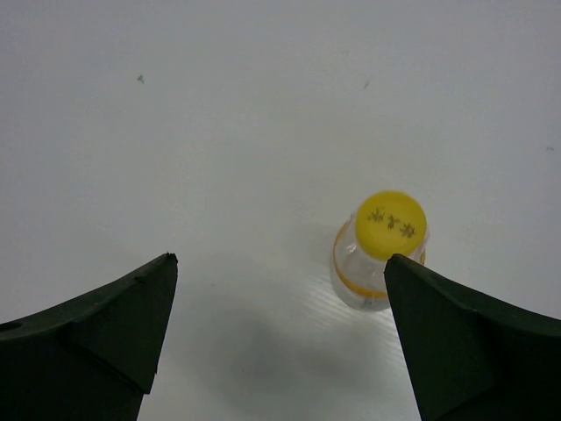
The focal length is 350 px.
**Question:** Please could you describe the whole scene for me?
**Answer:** A small, mostly clear container with a round yellow top and orange bands sits on a plain, pale surface. Two dark gripper fingers reach in from the lower left and lower right, and the right one overlaps the container in the view. A few small dark specks are scattered on the surface.

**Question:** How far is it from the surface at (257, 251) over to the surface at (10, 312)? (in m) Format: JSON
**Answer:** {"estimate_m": 0.250}

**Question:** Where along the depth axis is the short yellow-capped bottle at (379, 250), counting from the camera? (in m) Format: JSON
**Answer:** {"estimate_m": 0.155}

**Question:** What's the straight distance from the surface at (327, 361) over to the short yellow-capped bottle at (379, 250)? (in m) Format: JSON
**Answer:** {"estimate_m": 0.154}

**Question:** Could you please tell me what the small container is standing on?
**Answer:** A plain, pale surface

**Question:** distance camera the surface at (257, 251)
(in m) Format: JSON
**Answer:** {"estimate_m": 0.310}

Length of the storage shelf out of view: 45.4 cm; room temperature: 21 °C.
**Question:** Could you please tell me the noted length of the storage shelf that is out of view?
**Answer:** The storage shelf is noted as 45.4 cm long.

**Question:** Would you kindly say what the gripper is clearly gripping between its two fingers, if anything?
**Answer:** Nothing, the fingers are apart

